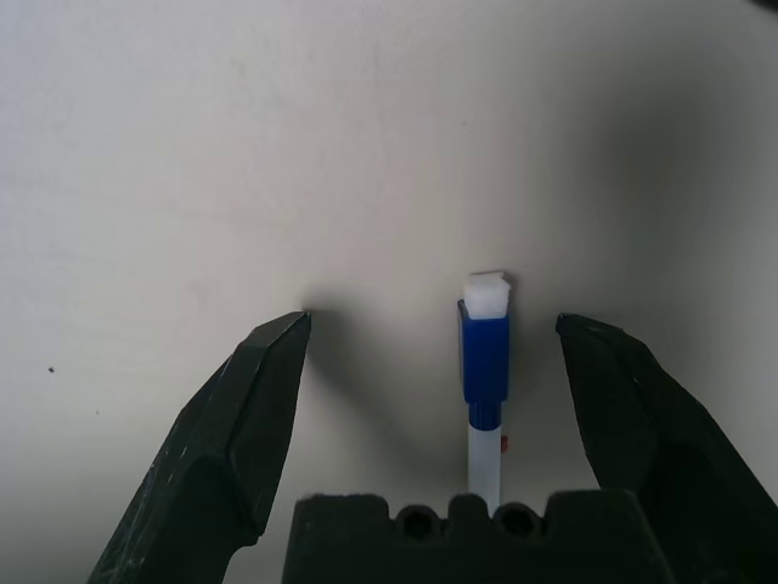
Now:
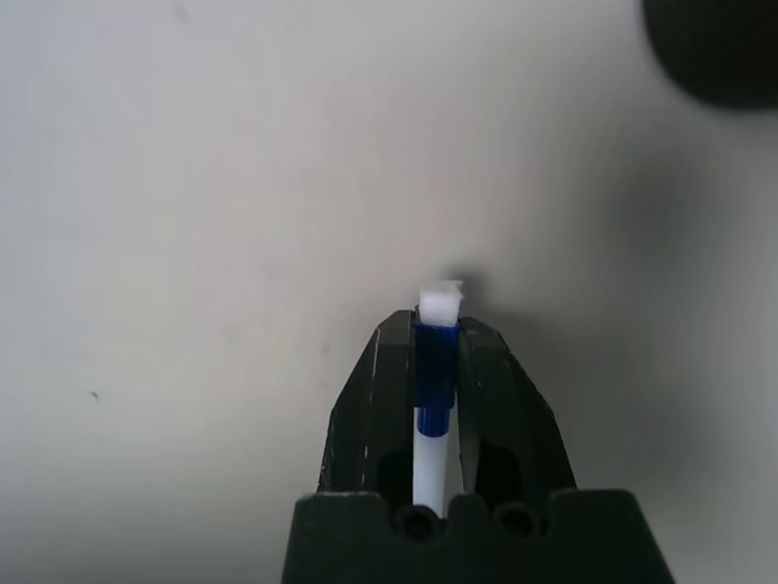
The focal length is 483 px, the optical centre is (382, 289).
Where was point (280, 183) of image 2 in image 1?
[220, 139]
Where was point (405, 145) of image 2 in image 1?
[367, 91]
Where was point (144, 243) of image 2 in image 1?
[67, 214]
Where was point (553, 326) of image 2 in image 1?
[544, 303]
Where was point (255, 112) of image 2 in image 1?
[184, 52]
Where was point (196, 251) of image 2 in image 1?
[129, 222]
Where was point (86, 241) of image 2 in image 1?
out of view
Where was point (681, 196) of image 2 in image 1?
[697, 149]
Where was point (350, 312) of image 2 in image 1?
[311, 289]
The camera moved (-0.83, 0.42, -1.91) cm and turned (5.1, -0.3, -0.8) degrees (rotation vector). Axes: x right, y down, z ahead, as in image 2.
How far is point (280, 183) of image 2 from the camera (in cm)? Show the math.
Same point in image 1: (220, 139)
Lens distortion: small
Without the rotation = (220, 139) rotated by (-5.1, 0.3, 0.8) degrees = (228, 183)
Disparity in x = 228 − 280 = -52 px
Pixels from centre = 228 − 382 = -154 px
Depth = (focal length × move right − pixels from centre × move ahead) / disparity = (483 × (-0.83) − (-154) × (-1.91)) / (-52) = (-400.89 − 294.14) / (-52) = -695.03 / (-52) = 13.4 cm
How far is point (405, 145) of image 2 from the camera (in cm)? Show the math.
Same point in image 1: (367, 91)
Lens distortion: small
Without the rotation = (367, 91) rotated by (-5.1, 0.3, 0.8) degrees = (372, 139)
Disparity in x = 372 − 405 = -33 px
Pixels from centre = 372 − 382 = -10 px
Depth = (focal length × move right − pixels from centre × move ahead) / disparity = (483 × (-0.83) − (-10) × (-1.91)) / (-33) = (-400.89 − 19.1) / (-33) = -419.99 / (-33) = 12.7 cm
